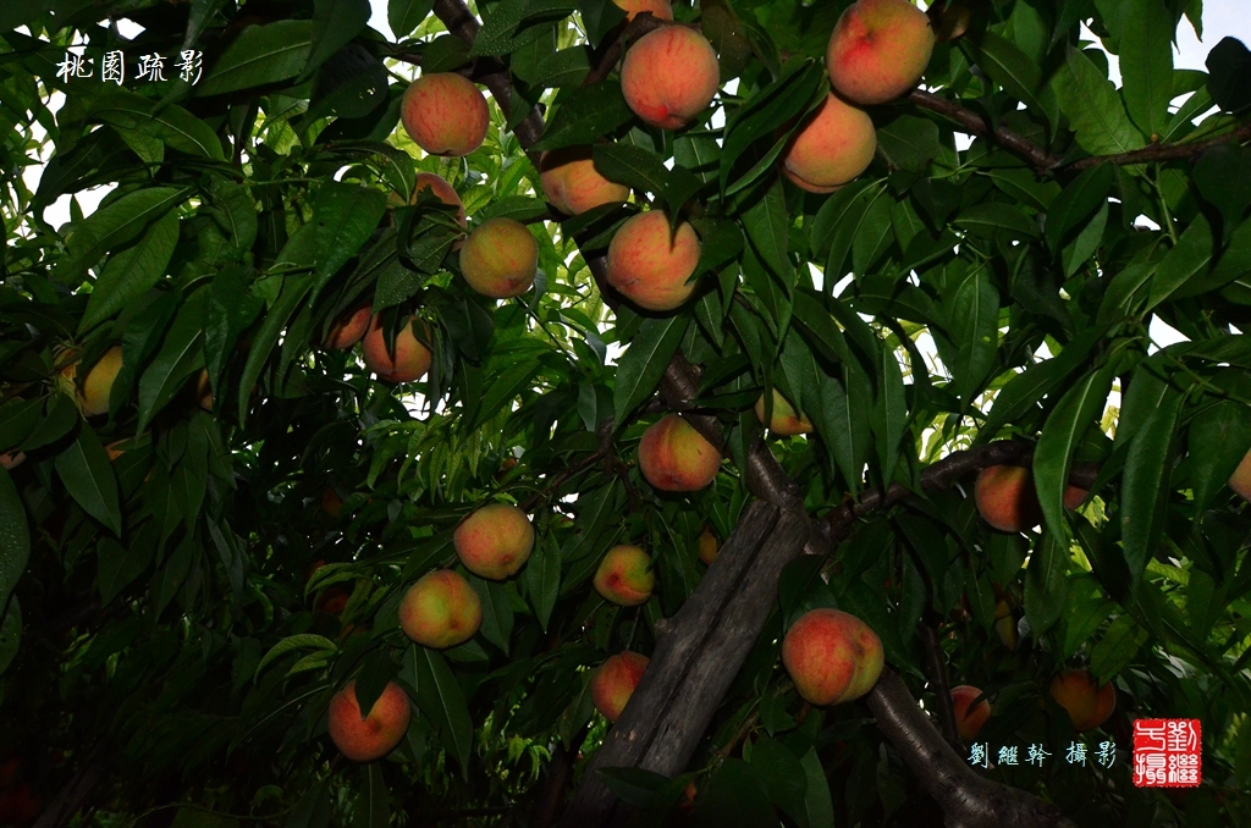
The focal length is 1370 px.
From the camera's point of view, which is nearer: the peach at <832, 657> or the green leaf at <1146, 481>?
green leaf
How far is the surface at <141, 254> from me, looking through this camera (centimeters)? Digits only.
100.5
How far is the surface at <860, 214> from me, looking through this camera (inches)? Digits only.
37.4
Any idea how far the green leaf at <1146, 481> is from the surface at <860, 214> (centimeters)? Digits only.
27.0
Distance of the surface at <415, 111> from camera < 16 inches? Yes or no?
No
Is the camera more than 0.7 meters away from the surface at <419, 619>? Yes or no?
Yes
